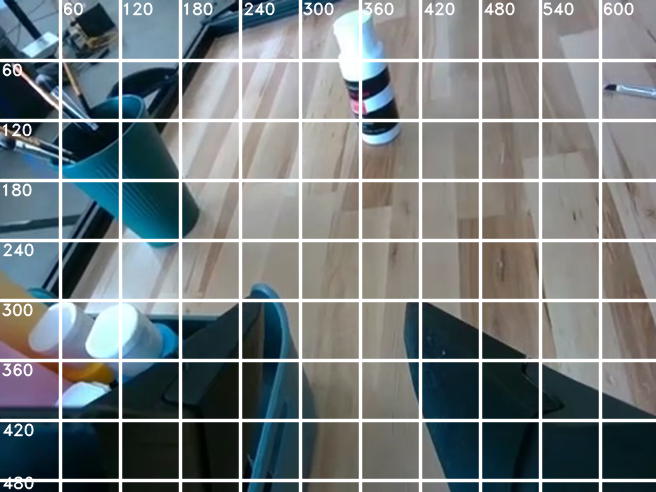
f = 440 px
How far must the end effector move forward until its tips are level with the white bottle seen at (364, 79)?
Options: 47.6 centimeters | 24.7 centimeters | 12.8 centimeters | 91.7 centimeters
24.7 centimeters
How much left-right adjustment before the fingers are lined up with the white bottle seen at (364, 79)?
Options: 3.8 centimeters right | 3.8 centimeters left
3.8 centimeters right
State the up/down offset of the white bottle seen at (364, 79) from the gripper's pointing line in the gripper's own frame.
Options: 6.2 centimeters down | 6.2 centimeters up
6.2 centimeters up
